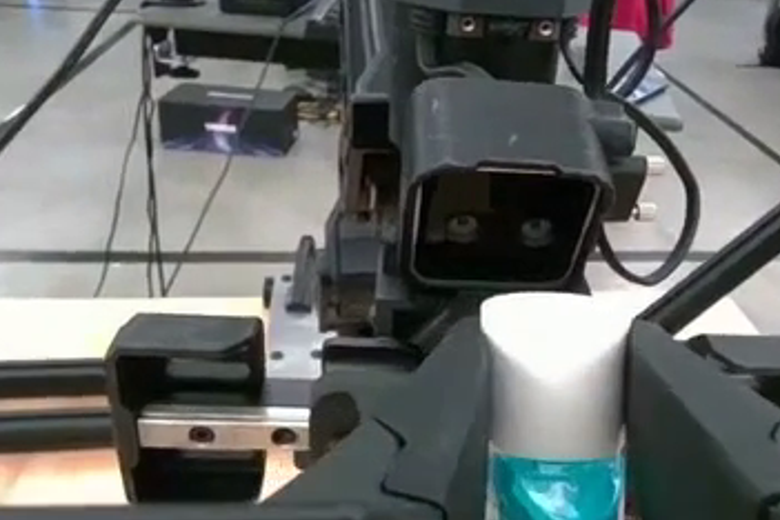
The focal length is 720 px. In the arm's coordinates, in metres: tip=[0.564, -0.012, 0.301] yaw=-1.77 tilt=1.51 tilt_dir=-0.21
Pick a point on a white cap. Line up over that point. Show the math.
White cap: pixel (556, 378)
Going straight down, the gripper lands at: (548, 350)
Offset right in the picture ≈ 0.000 m
Offset up in the picture ≈ -0.014 m
Picture right, in the arm's axes = (cos(yaw), sin(yaw)) = (cos(-1.77), sin(-1.77)) = (-0.198, -0.980)
Picture up, in the arm's axes = (-sin(yaw), cos(yaw)) = (0.980, -0.198)
Move = offset right × picture right + offset up × picture up = 0.000 × (-0.198, -0.980) + (-0.014) × (0.980, -0.198) = (-0.014, 0.003) m
Target = tip + move = (0.564, -0.012) + (-0.014, 0.003) = (0.550, -0.009) m
Length of the move = √((-0.014)² + 0.003²) = 0.014 m
Lined up to begin with (within 0.02 m)? 0.014 < 0.02, so yes
